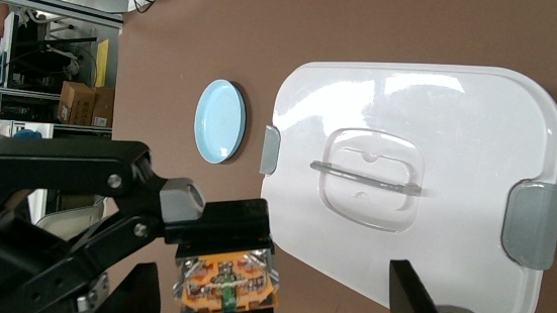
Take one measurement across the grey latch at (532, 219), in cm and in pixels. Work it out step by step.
True span ≈ 6.4 cm
Edges: (524, 266), (540, 182)
Span in pixels = √((540 - 524)² + (266 - 182)²) = 86 px
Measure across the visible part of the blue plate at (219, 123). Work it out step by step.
True span ≈ 18.0 cm
Edges: (219, 80), (219, 162)
Span in pixels = 162 - 80 = 82 px
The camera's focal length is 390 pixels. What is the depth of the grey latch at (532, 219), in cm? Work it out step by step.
Distance = focal length × true span / span in pixels = 390 × 6.4 / 86 = 29.0 cm
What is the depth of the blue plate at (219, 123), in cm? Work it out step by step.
Distance = focal length × true span / span in pixels = 390 × 18.0 / 82 = 85.6 cm
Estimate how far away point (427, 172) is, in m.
0.357
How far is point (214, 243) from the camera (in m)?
0.116
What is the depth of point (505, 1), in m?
0.467
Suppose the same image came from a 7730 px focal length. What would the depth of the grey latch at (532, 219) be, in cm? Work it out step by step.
Distance = focal length × true span / span in pixels = 7730 × 6.4 / 86 = 575.3 cm
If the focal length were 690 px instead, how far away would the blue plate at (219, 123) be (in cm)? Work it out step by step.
Distance = focal length × true span / span in pixels = 690 × 18.0 / 82 = 151.5 cm
